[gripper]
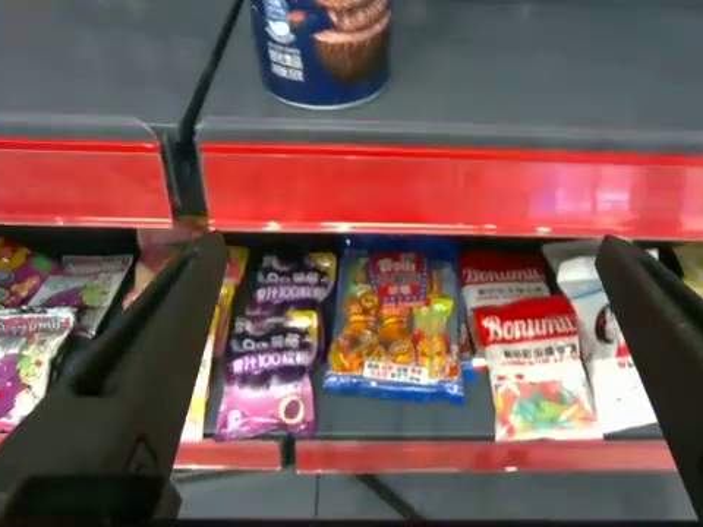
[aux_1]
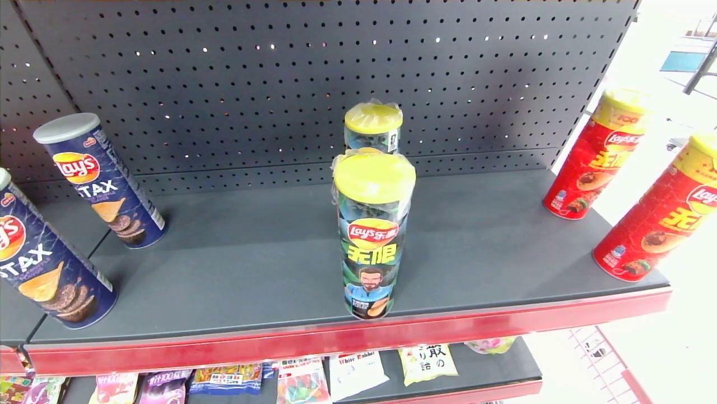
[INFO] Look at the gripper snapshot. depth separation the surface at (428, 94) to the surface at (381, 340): 312 mm
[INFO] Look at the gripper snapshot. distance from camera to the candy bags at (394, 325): 554 mm
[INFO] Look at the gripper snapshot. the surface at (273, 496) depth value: 776 mm
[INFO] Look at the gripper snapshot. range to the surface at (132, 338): 89 mm
